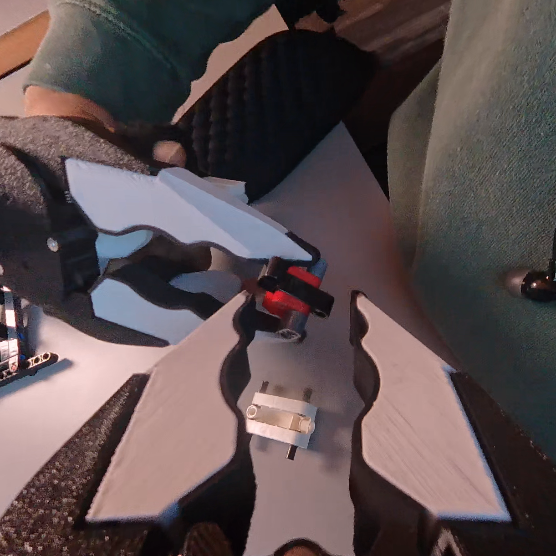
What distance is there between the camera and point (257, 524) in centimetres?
18.7

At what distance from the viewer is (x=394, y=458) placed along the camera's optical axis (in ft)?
0.217

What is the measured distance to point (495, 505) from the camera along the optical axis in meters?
0.056

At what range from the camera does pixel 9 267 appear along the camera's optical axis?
0.621 feet

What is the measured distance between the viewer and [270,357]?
23.7 cm

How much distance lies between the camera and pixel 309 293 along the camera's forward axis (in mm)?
141

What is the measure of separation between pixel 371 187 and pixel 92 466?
256 millimetres

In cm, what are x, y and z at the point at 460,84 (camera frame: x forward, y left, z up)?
(14.9, -7.1, 7.3)

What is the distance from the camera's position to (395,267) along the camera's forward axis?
23.9 centimetres

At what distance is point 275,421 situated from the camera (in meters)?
0.209

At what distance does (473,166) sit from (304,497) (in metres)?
0.179

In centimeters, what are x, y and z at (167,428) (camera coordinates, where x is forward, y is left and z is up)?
(7.7, 2.3, -3.3)

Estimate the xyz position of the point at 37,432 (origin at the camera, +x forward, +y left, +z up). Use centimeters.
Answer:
(26.8, 17.3, -11.4)

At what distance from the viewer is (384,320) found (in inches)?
4.51
